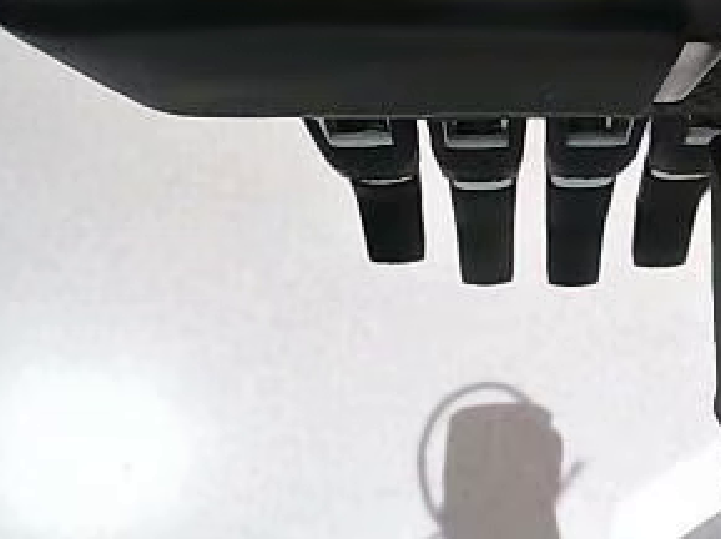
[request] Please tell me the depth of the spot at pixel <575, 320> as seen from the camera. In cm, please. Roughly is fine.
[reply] 65 cm.
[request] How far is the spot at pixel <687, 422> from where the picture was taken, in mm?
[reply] I'd estimate 606 mm.
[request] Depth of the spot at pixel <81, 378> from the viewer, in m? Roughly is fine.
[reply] Roughly 0.70 m from the viewpoint.
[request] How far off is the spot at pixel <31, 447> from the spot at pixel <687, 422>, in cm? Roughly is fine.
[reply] My estimate is 51 cm.
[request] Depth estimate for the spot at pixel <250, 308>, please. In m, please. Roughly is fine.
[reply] About 0.71 m from the camera.
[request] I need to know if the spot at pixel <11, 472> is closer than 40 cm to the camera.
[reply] no
